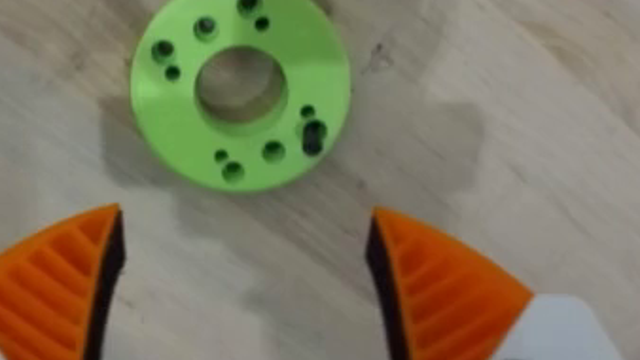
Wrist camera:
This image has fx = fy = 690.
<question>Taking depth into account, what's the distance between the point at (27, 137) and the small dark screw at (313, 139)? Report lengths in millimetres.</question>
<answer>126</answer>
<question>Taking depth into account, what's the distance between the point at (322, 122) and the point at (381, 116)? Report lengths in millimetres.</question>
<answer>32</answer>
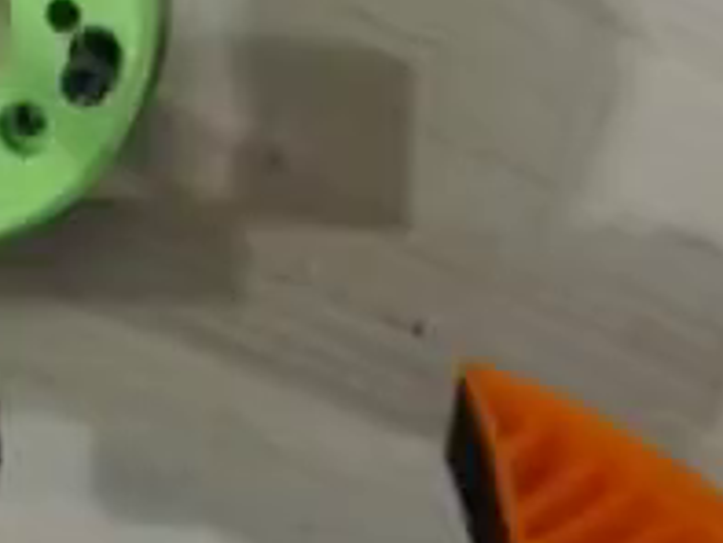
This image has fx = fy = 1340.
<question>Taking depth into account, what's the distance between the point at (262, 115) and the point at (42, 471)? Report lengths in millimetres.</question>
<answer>91</answer>
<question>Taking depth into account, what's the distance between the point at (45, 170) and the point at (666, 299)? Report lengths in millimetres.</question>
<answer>130</answer>
